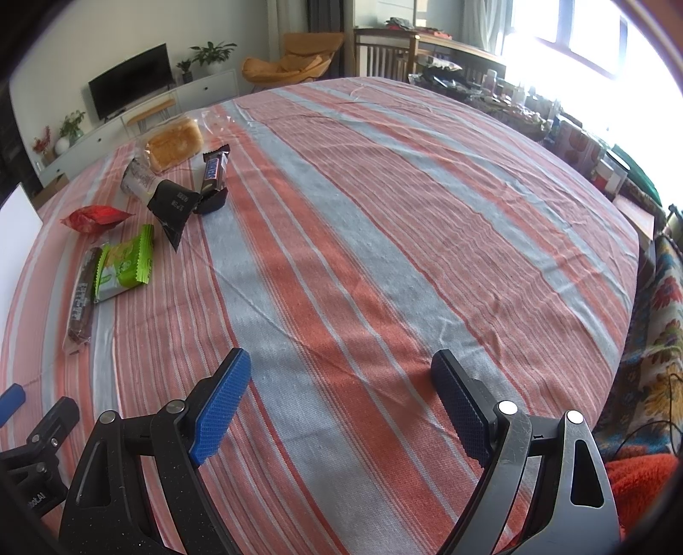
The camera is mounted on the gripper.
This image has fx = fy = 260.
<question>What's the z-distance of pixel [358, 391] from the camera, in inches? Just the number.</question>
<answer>4.3</answer>
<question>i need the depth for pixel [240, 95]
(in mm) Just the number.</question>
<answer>2004</answer>
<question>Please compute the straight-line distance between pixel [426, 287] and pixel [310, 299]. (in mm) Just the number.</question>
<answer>64</answer>
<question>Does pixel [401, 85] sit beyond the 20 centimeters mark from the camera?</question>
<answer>yes</answer>
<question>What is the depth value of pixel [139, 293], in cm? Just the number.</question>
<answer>14.0</answer>
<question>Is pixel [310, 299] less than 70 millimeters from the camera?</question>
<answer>no</answer>
